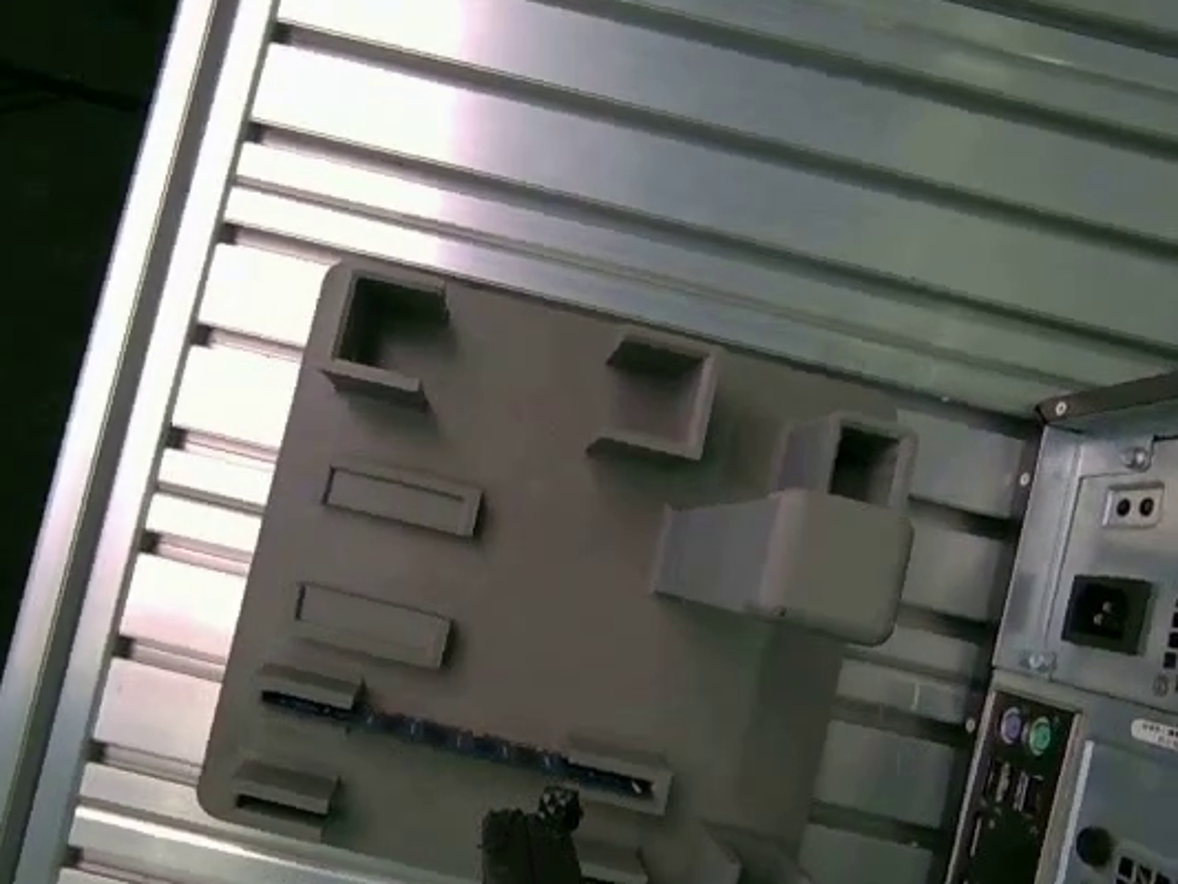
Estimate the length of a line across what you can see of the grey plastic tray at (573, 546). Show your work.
Actual size ≈ 21.5 cm
Edges: (262, 530), (836, 669)
Apparent size = √((836 − 262)² + (669 − 530)²) = 591 px
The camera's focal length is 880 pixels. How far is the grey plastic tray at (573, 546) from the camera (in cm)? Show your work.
Distance = focal length × actual size ÷ apparent size = 880 × 21.5 ÷ 591 = 32.0 cm
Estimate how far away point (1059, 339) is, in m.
0.329
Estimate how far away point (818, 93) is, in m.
0.329
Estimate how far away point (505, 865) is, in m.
0.144
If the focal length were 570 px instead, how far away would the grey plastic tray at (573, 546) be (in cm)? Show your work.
Distance = focal length × actual size ÷ apparent size = 570 × 21.5 ÷ 591 = 20.7 cm
